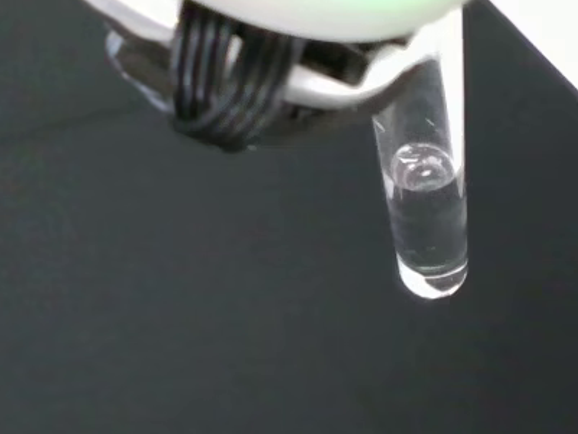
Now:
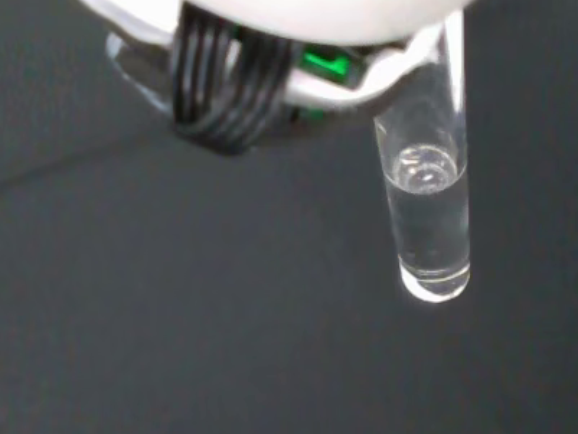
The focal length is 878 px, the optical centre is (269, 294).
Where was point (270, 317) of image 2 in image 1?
[170, 316]
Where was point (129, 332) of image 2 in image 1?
[24, 320]
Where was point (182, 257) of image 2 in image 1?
[87, 249]
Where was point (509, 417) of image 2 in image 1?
[395, 428]
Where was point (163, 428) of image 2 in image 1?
[49, 420]
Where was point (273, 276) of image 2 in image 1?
[177, 274]
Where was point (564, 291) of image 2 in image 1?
[461, 310]
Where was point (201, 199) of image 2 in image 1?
[112, 193]
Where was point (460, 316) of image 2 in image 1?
[358, 327]
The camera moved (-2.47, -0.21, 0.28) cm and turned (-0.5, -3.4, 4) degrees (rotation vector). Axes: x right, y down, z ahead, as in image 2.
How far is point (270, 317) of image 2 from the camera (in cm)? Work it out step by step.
Match in image 1: (170, 316)
Lens distortion: small
Corrected for the turn = (170, 316) rotated by (0.5, 3.4, -4) degrees = (224, 313)
Shift in x = 224 − 270 = -46 px
Pixels from centre = 224 − 269 = -45 px
Depth = (focal length × move right − pixels from centre × move ahead) ÷ shift = (878 × (-2.47) − (-45) × 0.28) ÷ (-46) = (-2168.66 − (-12.6)) ÷ (-46) = -2156.06 ÷ (-46) = 46.9 cm
